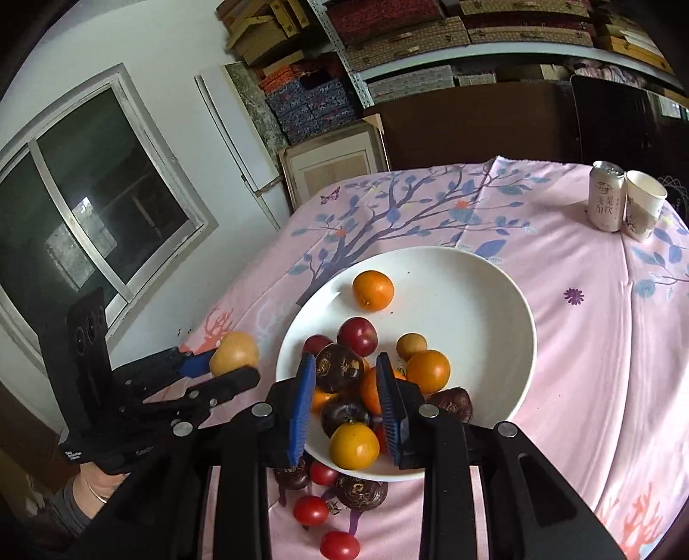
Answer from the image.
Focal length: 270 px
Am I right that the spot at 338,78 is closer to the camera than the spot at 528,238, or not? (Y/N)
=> N.
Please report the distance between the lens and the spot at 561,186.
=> 330mm.
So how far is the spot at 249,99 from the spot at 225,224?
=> 780mm.
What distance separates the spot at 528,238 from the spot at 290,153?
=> 1403mm.
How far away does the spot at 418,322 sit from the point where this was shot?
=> 278mm.
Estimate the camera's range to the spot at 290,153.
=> 1352mm.
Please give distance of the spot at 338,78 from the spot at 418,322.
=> 1337mm.
